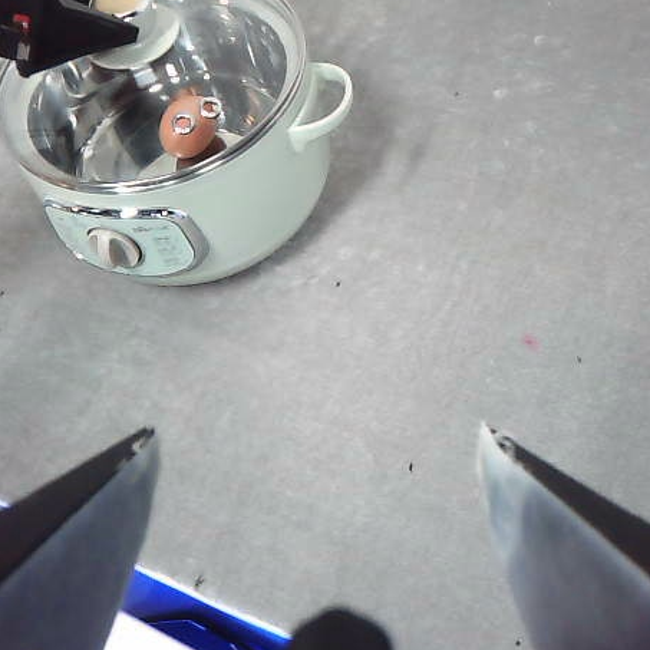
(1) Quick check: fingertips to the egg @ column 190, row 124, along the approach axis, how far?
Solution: Around 43 centimeters to go.
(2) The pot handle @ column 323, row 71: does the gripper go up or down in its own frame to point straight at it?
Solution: Go up.
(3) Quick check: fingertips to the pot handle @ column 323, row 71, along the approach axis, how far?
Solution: Around 40 centimeters to go.
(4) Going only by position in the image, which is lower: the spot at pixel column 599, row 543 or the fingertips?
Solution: The spot at pixel column 599, row 543 is lower in the image.
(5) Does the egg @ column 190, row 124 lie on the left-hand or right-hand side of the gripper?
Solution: Left, that's it.
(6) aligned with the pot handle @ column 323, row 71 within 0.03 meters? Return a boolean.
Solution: false
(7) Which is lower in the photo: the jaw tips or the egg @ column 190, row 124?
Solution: The jaw tips are lower in the photo.
